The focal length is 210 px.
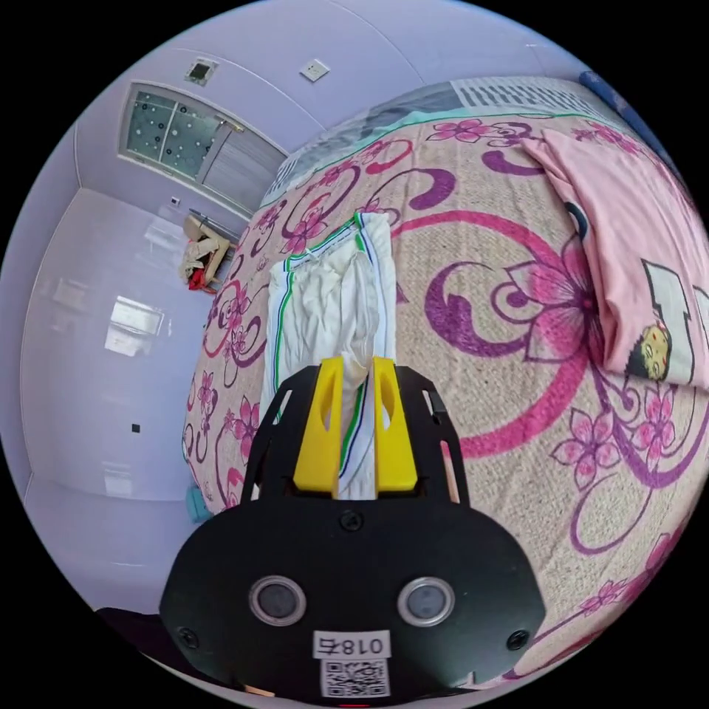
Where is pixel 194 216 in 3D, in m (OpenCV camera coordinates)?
(-1.451, -1.303, 1.244)

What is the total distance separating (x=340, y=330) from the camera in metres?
0.246

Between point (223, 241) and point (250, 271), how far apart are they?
1543 mm

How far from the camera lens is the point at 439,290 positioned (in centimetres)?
19.2

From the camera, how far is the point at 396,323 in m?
0.210

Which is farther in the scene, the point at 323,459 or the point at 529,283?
the point at 529,283

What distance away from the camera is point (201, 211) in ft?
3.994

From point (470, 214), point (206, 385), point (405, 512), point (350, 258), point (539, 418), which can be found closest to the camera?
point (405, 512)

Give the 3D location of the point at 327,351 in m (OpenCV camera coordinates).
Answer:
(-0.035, -0.013, 0.250)

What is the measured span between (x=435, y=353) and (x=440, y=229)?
14.7 centimetres

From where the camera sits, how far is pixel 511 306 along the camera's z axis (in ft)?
0.496

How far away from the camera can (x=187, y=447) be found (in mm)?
578

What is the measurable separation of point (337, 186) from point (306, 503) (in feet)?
1.736

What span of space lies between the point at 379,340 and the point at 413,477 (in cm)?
15.5

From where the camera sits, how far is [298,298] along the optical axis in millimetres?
310

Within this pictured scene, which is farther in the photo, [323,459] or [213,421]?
[213,421]

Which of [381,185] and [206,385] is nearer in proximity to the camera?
[381,185]

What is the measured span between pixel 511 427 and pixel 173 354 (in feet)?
8.281

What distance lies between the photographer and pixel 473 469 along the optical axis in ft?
0.472

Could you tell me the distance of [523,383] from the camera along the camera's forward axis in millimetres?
137

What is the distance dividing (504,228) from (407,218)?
4.76 inches

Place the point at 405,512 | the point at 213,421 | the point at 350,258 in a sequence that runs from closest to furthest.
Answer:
the point at 405,512 < the point at 350,258 < the point at 213,421

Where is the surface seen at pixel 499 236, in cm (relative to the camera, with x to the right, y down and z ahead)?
(14.7, -12.9, 16.2)
